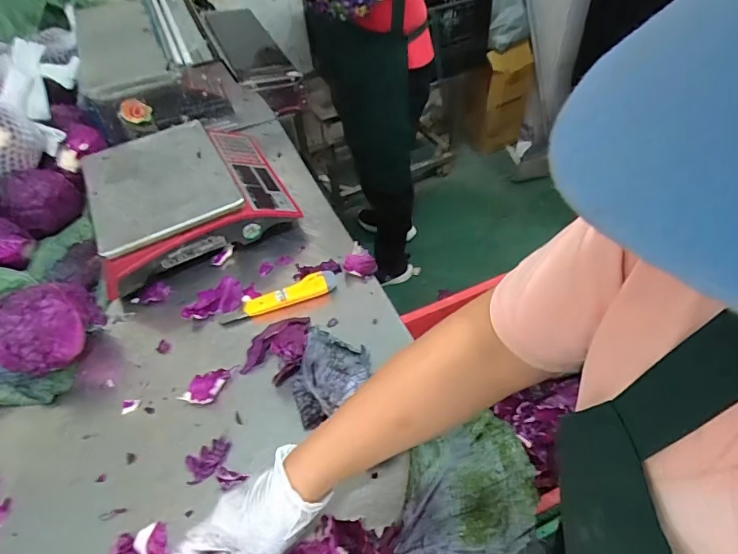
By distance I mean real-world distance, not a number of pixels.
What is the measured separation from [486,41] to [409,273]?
0.96 m

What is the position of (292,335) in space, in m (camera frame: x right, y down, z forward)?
(-0.104, 0.079, 0.630)

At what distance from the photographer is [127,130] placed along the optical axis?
0.91m

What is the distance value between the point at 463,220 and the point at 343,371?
1.39 metres

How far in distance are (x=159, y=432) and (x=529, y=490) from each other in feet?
1.46

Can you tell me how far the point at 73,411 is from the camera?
0.61 m

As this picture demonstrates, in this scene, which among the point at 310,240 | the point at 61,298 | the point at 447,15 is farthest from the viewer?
the point at 447,15

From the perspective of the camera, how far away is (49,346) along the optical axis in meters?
0.60

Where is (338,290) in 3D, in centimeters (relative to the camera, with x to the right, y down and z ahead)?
(-4.6, 2.0, 68.9)

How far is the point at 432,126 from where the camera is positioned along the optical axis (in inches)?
82.18

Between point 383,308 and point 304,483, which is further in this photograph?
point 383,308

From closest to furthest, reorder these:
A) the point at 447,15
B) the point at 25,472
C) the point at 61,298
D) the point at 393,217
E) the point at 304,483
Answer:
the point at 304,483 → the point at 25,472 → the point at 61,298 → the point at 447,15 → the point at 393,217

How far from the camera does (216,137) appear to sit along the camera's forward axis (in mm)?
850

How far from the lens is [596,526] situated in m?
0.26

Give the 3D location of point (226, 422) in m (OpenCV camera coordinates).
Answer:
(-0.179, 0.183, 0.581)

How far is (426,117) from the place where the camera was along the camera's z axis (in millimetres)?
2063

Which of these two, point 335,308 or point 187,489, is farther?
point 335,308

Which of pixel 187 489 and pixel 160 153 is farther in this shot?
pixel 160 153

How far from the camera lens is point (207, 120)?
920mm

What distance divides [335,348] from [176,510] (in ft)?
0.83

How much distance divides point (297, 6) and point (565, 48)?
1373 millimetres

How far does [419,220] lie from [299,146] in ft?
1.74

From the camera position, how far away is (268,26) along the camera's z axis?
1.60 meters
